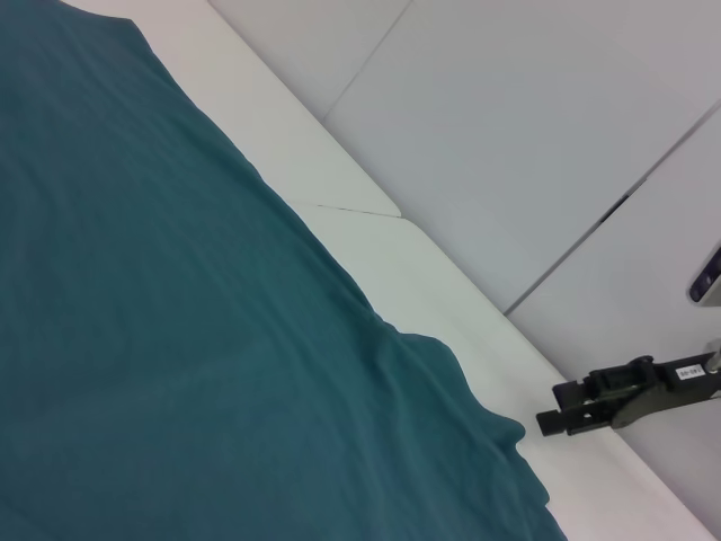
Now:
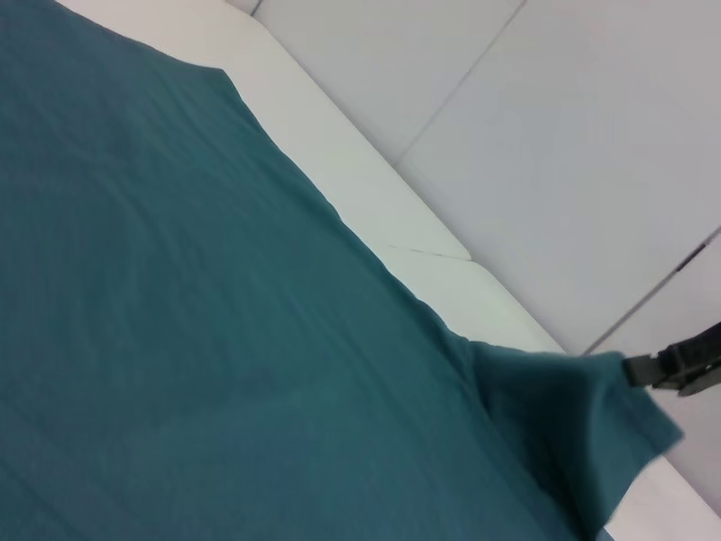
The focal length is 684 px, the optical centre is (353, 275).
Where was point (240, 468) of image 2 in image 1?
[145, 450]
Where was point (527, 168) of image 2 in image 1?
[455, 122]
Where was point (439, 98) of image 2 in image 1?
[366, 50]
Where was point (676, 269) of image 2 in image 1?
[599, 221]
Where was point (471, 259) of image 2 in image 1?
[401, 216]
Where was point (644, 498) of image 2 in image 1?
[568, 447]
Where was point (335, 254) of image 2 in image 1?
[255, 216]
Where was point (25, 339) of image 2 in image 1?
out of view
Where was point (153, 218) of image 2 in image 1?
[48, 183]
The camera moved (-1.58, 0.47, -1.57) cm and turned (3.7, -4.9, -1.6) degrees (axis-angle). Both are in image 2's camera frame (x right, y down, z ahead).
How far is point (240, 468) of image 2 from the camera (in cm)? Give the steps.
Match in image 1: (145, 450)
Lens distortion: small
With the camera's turn undone = (145, 450) rotated by (-3.7, 4.9, 1.6) degrees = (199, 488)
Parallax in x = 199 - 240 = -41 px
Pixels from centre = 199 - 353 = -154 px
Depth = (focal length · move right - pixels from centre · move ahead) / parallax = (684 · (-1.58) - (-154) · (-1.57)) / (-41) = (-1080.72 - 241.78) / (-41) = -1322.5 / (-41) = 32.3 cm
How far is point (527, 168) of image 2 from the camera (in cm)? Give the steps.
Match in image 1: (455, 122)
Lens distortion: small
With the camera's turn undone = (455, 122) rotated by (-3.7, 4.9, 1.6) degrees = (518, 169)
Parallax in x = 518 - 527 = -9 px, too small to triangulate
Estimated depth ≈ 88.9 cm
